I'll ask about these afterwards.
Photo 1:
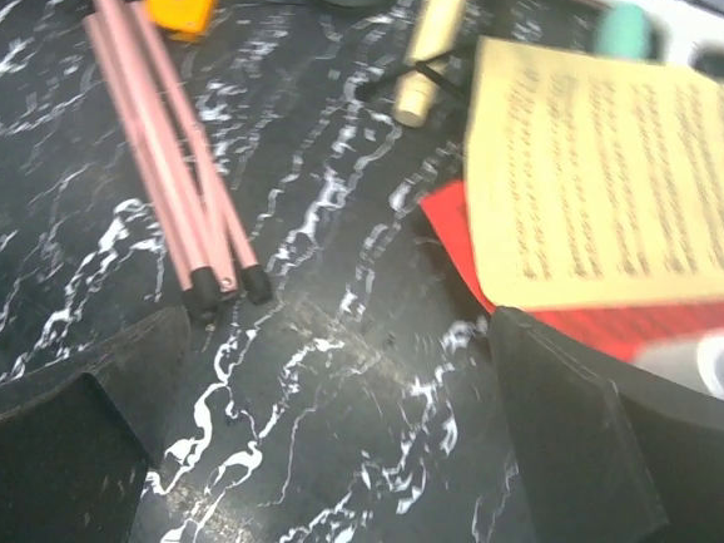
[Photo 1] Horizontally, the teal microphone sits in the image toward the right.
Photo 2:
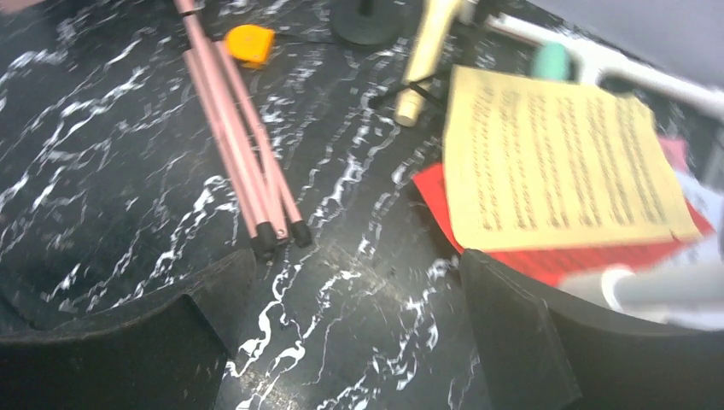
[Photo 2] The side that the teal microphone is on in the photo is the right.
